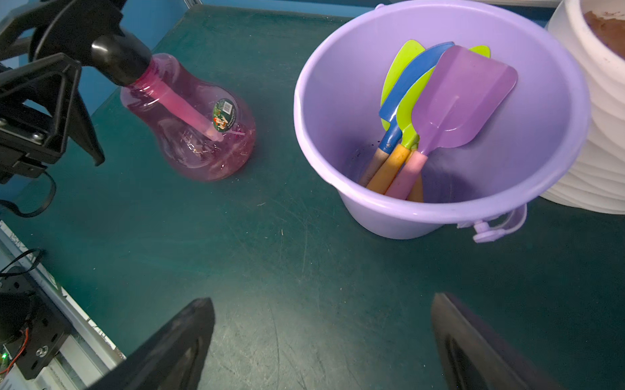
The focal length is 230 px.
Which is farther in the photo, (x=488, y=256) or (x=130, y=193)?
(x=130, y=193)

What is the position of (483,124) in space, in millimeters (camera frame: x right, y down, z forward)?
(174, -67, 228)

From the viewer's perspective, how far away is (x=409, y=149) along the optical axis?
254 mm

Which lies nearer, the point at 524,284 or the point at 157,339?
the point at 157,339

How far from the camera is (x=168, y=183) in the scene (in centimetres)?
43.0

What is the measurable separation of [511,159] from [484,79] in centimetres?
7.7

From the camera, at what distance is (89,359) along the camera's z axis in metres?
0.33

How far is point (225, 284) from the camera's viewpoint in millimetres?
333

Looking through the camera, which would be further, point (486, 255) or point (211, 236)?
point (211, 236)

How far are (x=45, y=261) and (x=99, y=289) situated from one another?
154mm

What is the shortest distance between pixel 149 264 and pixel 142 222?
0.08 metres

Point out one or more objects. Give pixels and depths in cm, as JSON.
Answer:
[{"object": "single spray bottle", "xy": [199, 135], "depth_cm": 31.6}]

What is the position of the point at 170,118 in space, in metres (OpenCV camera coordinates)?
(-0.187, -0.094, 0.292)

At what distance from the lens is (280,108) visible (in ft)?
1.48

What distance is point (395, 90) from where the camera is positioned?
0.849 ft

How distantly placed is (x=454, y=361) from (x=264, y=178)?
34.6 centimetres

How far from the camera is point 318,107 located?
0.781 ft

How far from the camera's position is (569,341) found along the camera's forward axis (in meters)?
0.24
